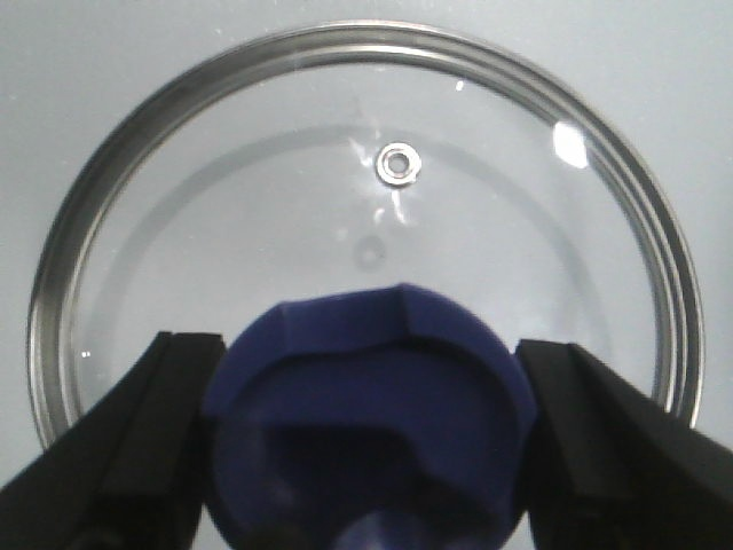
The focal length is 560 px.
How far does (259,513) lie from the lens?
0.08m

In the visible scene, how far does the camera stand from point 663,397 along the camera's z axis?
16.0 centimetres

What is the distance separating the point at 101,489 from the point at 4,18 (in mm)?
158

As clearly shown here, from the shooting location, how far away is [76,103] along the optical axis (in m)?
0.17

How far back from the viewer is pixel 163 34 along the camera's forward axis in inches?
6.64

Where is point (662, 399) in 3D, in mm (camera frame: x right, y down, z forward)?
(83, 42, 159)

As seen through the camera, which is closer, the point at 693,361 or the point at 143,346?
the point at 693,361

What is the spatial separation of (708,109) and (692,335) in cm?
7.2

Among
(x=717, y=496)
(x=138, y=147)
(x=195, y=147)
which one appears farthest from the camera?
(x=195, y=147)

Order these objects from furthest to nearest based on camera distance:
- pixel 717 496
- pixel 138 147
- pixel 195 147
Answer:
pixel 195 147 → pixel 138 147 → pixel 717 496

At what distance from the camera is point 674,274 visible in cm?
15.6

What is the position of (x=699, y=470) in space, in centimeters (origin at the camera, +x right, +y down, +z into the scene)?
(4.1, 2.7, 7.0)

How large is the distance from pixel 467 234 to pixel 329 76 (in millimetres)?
65

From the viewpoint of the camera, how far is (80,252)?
15.0cm

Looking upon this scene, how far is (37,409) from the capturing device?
14.7 centimetres

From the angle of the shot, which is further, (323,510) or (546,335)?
(546,335)

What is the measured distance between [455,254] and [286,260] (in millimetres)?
54

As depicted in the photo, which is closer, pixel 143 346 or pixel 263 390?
pixel 263 390

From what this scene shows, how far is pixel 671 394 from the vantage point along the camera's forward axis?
0.519ft

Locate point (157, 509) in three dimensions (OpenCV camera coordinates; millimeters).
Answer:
(-26, 33, 71)

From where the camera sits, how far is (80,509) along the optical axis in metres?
0.07

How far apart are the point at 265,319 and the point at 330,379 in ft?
0.04
